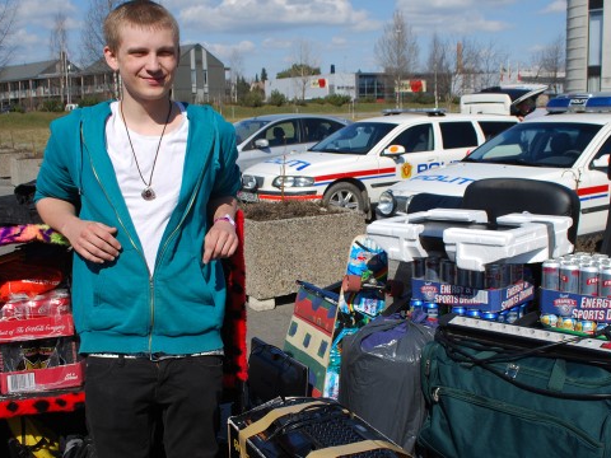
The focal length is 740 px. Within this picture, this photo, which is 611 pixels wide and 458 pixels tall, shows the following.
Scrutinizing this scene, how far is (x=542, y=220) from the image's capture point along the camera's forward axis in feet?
12.3

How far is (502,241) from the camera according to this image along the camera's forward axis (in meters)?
3.28

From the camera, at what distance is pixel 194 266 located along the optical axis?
2.39 meters

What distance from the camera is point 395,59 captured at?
5438 cm

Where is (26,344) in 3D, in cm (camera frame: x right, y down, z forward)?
(-114, 47, 303)

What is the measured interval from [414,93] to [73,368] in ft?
203

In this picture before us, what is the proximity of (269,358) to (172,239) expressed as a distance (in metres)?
1.85

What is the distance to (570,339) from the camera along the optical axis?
9.44 feet

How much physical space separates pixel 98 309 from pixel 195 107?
761mm

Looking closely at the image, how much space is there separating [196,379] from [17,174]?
53.9ft

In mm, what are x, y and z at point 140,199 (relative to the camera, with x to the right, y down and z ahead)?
(-527, -96, 2372)

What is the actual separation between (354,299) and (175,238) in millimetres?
2003

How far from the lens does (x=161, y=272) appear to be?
2344 millimetres

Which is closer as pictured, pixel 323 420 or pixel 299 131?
pixel 323 420

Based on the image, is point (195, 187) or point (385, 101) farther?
point (385, 101)

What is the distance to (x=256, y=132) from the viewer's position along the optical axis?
13.8 m

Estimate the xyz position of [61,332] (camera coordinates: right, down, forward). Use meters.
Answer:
(-0.99, 0.42, 3.01)

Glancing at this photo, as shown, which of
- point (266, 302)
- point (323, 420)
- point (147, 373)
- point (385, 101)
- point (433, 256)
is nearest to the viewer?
point (147, 373)

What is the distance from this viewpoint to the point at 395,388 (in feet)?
10.9

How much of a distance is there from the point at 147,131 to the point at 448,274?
1887 millimetres

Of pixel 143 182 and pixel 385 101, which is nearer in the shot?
pixel 143 182

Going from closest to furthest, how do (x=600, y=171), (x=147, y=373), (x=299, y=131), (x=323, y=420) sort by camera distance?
1. (x=147, y=373)
2. (x=323, y=420)
3. (x=600, y=171)
4. (x=299, y=131)

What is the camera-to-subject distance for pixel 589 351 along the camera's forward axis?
2.75 meters
